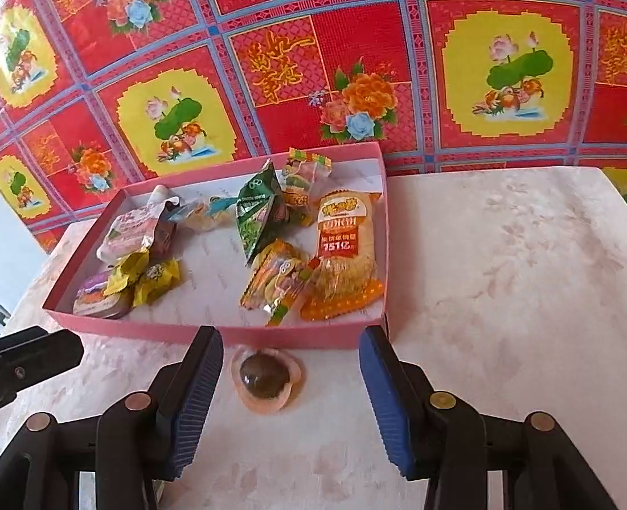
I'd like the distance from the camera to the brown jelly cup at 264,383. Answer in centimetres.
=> 18 centimetres
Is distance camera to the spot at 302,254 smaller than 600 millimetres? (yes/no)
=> Yes
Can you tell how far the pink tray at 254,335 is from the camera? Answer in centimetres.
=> 19 centimetres
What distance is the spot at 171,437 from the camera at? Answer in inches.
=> 3 inches
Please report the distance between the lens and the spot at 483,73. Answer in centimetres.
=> 22 centimetres
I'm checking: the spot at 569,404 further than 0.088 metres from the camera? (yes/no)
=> Yes
